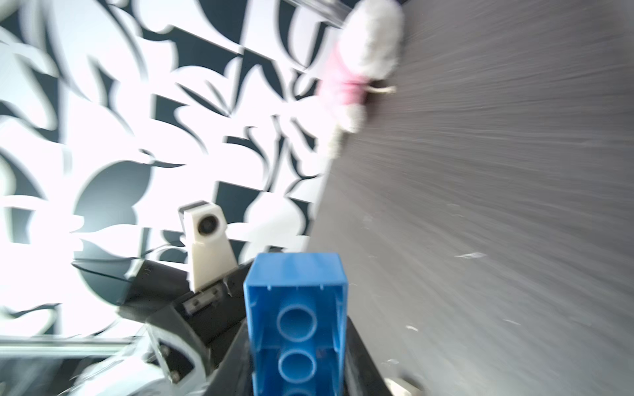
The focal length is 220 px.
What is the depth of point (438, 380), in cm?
25.1
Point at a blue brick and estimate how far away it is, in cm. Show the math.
Position in the image: (296, 285)
Edge pixels: (248, 324), (345, 324)
Size in the image = 345 - 248 = 97 px
Physical size ≈ 3.1 cm
Depth = focal length * physical size / size in the image = 220 * 3.1 / 97 = 7.0 cm
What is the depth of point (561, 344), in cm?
16.9
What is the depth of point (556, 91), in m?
0.201
